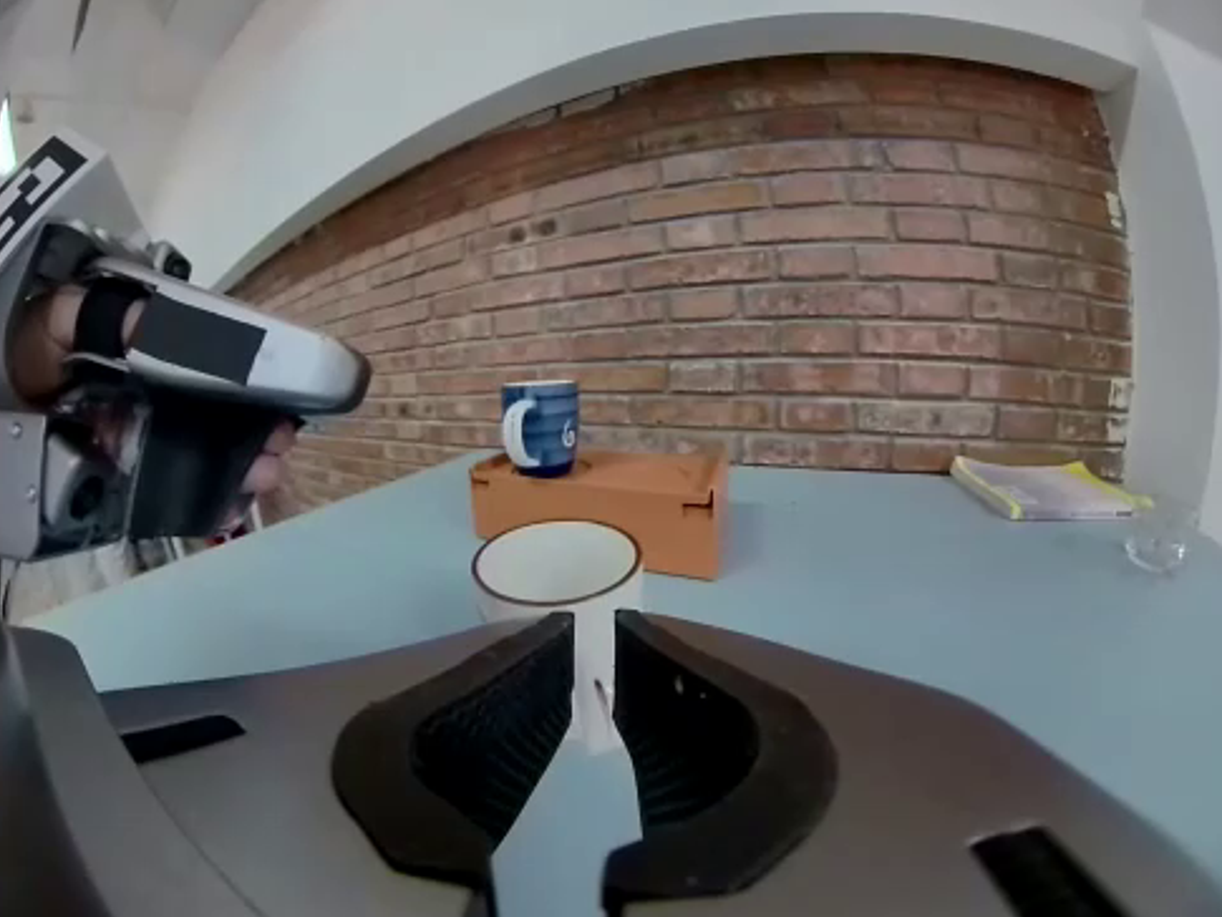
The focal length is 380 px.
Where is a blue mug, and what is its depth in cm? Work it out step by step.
Pixel: (542, 409)
Edges: (540, 381), (540, 477)
Apparent size = 477 - 381 = 96 px
True size ≈ 8.9 cm
Depth = focal length · true size / apparent size = 380 · 8.9 / 96 = 35.2 cm
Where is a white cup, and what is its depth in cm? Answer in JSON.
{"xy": [512, 565], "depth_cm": 18.4}
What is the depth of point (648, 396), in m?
0.643
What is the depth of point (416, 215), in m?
0.799
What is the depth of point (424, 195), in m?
0.779
